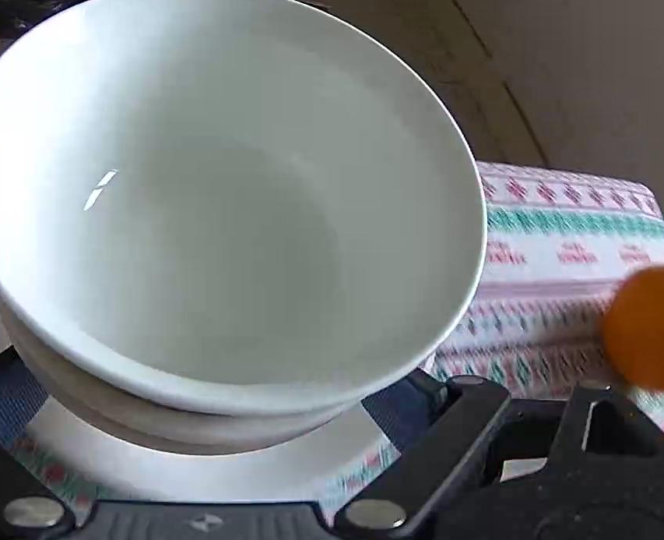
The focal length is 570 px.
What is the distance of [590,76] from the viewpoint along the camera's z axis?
1055 millimetres

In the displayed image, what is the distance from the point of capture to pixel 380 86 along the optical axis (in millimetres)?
139

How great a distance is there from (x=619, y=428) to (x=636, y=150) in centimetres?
107.4

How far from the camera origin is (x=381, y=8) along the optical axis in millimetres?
1423

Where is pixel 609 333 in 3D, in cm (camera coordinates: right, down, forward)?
(17.2, 4.2, 32.6)

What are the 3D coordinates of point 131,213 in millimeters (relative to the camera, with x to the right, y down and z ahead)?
(-49, -14, 136)

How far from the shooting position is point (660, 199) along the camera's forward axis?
0.946 m

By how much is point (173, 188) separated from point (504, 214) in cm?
25.4

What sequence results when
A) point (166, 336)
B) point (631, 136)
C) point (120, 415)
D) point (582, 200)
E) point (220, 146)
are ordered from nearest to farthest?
point (120, 415)
point (166, 336)
point (220, 146)
point (582, 200)
point (631, 136)

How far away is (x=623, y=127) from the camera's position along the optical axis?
1.002 metres

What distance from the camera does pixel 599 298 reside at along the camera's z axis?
0.357 meters

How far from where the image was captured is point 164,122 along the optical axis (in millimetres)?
139

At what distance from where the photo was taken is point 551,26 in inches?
44.24

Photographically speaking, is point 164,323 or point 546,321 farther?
point 546,321

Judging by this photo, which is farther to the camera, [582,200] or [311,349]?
[582,200]

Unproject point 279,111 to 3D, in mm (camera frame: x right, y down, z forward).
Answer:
(-13, -41, 146)

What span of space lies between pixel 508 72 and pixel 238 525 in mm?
1377

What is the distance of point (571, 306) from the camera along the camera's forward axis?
341 mm

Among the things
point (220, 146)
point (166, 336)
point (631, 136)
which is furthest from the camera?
point (631, 136)

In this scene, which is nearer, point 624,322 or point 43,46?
point 43,46

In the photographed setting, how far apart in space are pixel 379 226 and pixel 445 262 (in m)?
0.025

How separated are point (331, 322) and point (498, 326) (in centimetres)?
20.3
